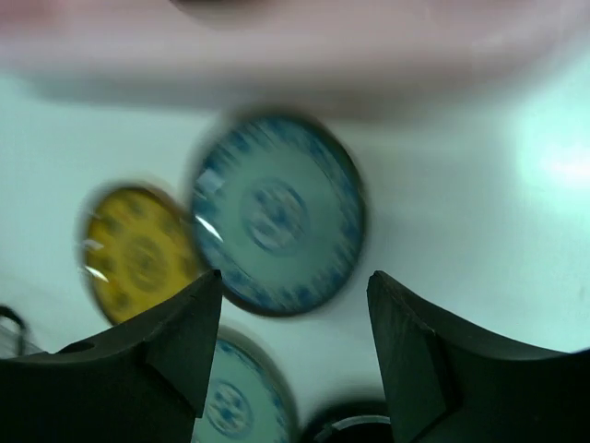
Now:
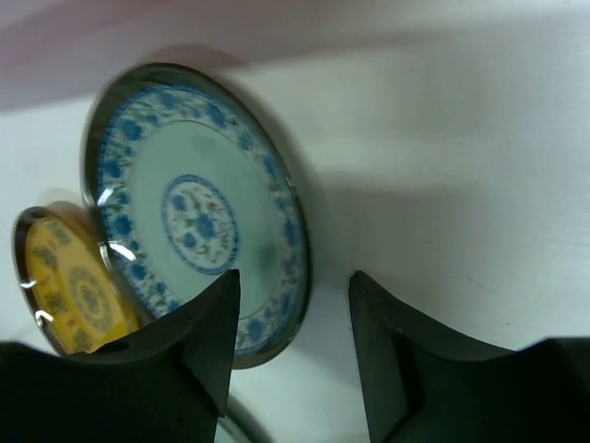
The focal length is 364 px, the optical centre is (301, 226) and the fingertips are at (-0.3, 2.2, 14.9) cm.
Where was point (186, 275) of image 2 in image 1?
[249, 249]
